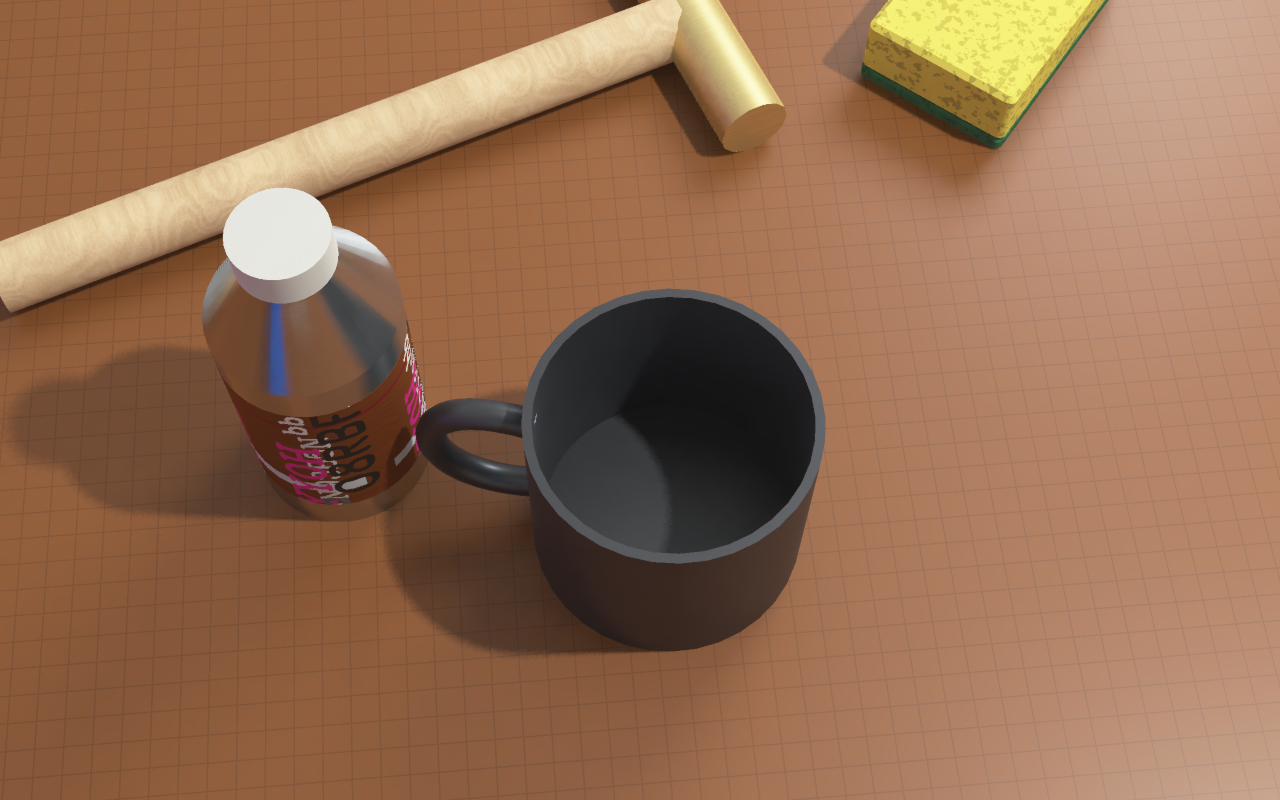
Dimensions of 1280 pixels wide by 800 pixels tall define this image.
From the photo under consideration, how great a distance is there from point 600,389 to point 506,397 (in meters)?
0.05

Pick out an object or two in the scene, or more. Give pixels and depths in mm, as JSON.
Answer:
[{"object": "bottle", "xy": [316, 357], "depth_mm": 507}]

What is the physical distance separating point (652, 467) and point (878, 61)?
0.19 metres

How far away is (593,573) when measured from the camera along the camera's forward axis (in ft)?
1.75

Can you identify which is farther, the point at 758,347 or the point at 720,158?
the point at 720,158

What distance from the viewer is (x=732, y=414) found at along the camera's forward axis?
1.988 feet

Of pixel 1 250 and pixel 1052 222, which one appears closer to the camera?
pixel 1 250

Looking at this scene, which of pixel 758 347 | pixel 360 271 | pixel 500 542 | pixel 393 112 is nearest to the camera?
pixel 360 271

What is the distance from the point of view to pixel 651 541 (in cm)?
59.2

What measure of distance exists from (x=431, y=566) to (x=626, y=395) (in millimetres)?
88

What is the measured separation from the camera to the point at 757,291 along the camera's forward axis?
0.64 metres

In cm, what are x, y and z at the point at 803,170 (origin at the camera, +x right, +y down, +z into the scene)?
(6.2, -8.7, 66.3)

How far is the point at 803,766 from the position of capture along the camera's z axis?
0.56 m

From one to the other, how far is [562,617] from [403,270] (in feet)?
0.48

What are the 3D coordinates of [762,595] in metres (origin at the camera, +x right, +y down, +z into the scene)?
(0.039, 0.063, 0.563)

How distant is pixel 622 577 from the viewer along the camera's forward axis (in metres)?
0.53

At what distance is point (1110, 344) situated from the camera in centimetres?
63.2

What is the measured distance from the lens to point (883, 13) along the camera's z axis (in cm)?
65.7
